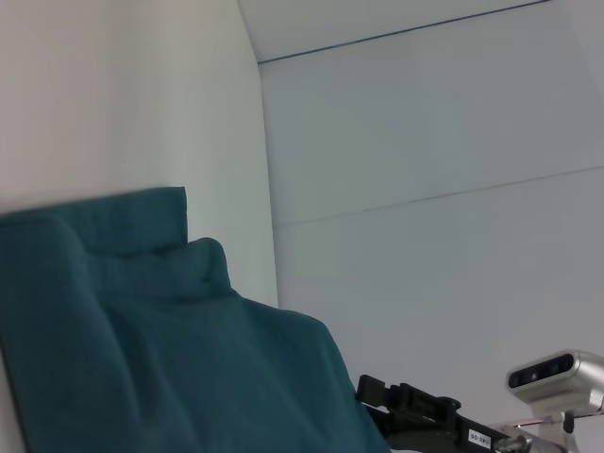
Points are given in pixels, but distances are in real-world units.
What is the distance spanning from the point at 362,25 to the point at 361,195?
347 millimetres

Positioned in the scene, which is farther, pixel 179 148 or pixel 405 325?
pixel 405 325

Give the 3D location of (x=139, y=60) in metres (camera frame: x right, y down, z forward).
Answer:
(-0.125, -0.136, 0.465)

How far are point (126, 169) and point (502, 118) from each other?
0.781 metres

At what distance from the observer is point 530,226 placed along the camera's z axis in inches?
35.60

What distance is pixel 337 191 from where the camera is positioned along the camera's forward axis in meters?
1.008

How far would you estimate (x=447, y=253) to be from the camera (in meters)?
0.911

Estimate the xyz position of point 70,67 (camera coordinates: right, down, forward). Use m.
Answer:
(-0.132, -0.096, 0.341)

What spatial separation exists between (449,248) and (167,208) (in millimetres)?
574

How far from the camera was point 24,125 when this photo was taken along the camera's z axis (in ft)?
0.921

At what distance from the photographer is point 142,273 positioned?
38.0 cm

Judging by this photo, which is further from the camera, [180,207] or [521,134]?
[521,134]

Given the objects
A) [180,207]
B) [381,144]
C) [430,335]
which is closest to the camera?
[180,207]

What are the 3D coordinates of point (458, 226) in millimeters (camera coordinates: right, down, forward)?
(262, -7, 929)

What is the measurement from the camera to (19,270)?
0.250m

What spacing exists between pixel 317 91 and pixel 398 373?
55.9cm

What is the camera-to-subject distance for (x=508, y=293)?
862mm

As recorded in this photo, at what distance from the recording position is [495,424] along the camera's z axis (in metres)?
0.783

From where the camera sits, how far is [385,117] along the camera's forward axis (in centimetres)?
105.2

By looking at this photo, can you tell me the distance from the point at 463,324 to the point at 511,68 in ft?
1.602

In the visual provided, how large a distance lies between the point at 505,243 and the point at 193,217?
0.556m

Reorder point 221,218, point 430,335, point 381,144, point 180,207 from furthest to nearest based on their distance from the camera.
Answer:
1. point 381,144
2. point 430,335
3. point 221,218
4. point 180,207
